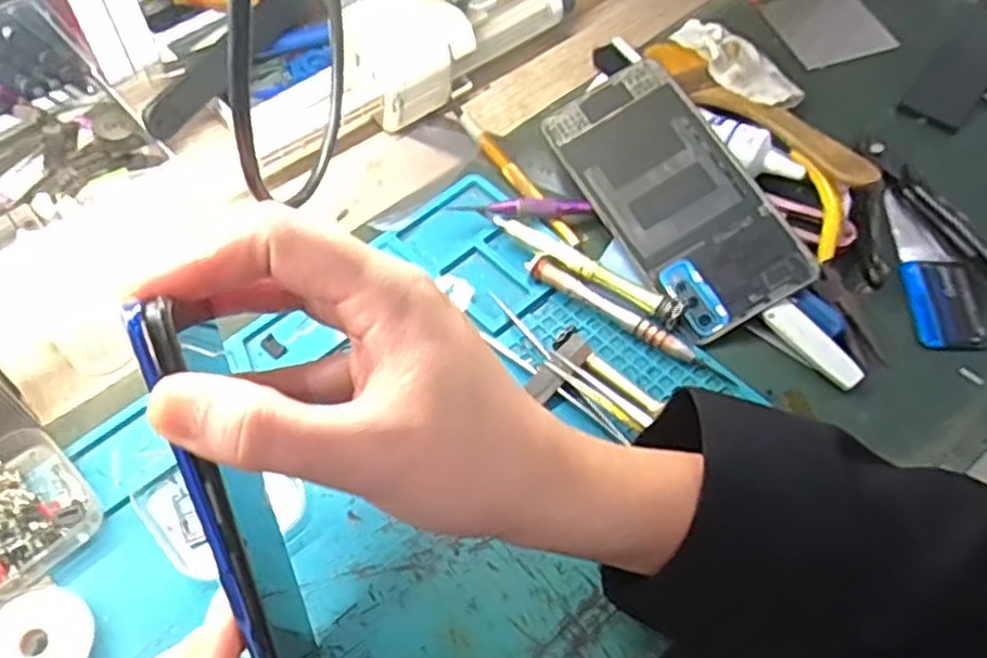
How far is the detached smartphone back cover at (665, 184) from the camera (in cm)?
40.3
